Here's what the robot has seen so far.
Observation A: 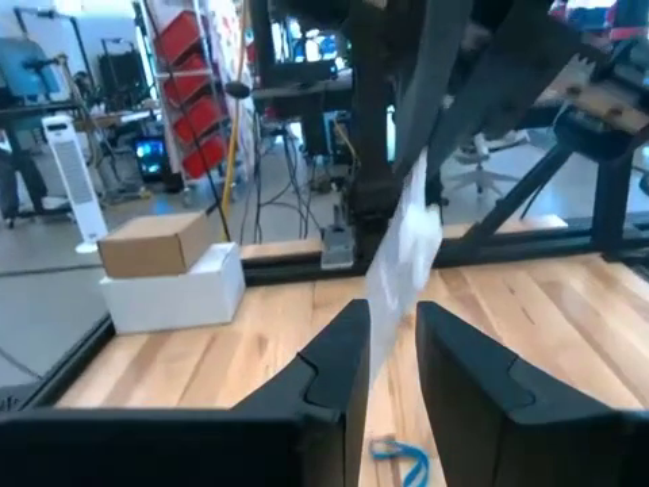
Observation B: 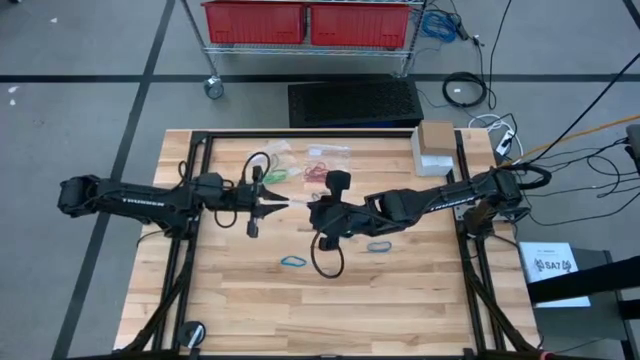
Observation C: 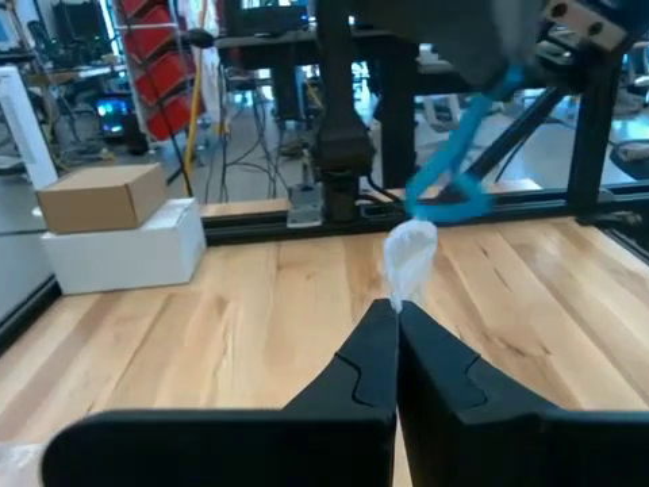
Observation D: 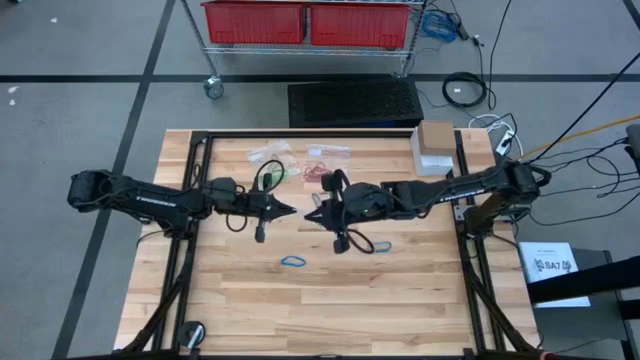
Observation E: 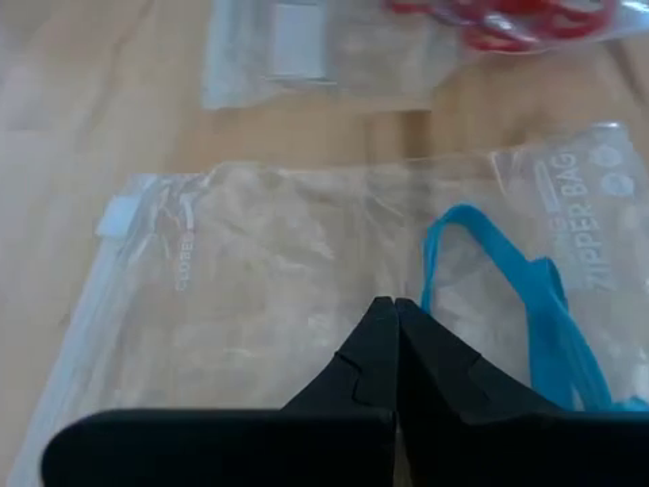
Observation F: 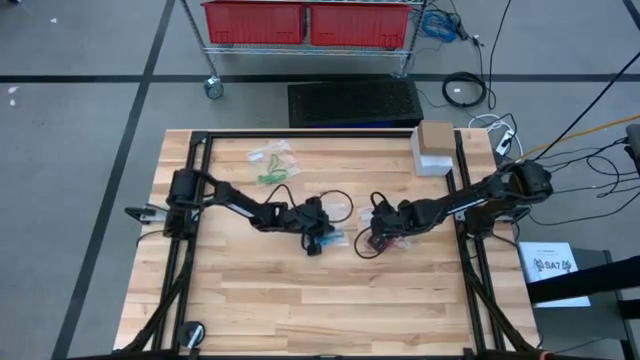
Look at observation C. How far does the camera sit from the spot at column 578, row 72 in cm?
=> 19.8 cm
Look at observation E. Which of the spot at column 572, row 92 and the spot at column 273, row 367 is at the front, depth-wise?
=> The spot at column 273, row 367
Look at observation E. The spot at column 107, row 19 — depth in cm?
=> 19.1 cm
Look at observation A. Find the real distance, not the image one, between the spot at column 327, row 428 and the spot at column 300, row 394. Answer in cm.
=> 1.6 cm
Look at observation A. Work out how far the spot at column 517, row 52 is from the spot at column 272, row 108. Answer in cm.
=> 89.5 cm
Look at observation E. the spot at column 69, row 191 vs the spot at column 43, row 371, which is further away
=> The spot at column 69, row 191
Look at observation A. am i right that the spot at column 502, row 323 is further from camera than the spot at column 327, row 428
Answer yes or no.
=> Yes
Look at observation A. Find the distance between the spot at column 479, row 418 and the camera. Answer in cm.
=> 6.6 cm
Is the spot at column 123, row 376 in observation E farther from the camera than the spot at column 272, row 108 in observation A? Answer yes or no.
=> No
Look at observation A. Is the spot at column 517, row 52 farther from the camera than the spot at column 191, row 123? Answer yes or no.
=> No
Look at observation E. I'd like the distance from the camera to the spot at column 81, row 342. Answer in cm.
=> 11.1 cm
